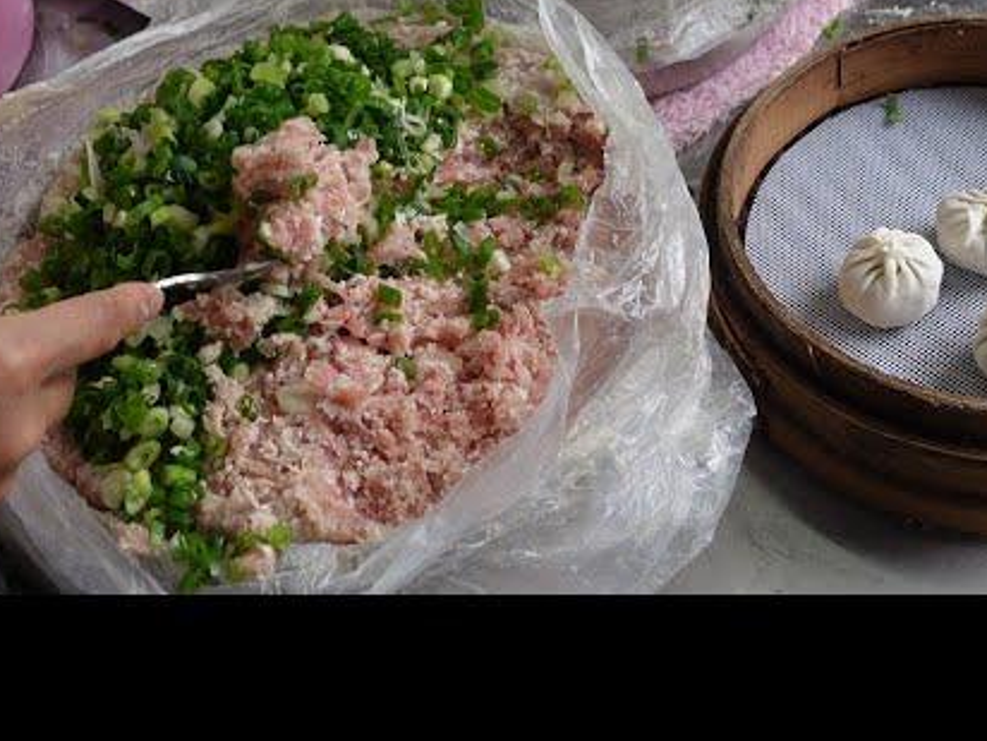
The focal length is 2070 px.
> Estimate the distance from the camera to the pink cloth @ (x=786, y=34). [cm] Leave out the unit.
129.3
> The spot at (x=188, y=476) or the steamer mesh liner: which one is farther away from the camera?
steamer mesh liner
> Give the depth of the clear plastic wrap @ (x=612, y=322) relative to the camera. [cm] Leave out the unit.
97.7
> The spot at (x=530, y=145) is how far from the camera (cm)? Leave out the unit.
106.5
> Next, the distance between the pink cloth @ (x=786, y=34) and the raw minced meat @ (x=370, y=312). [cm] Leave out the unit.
42.6
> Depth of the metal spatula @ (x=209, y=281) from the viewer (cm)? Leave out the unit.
96.5
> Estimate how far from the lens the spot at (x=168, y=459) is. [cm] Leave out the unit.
93.5
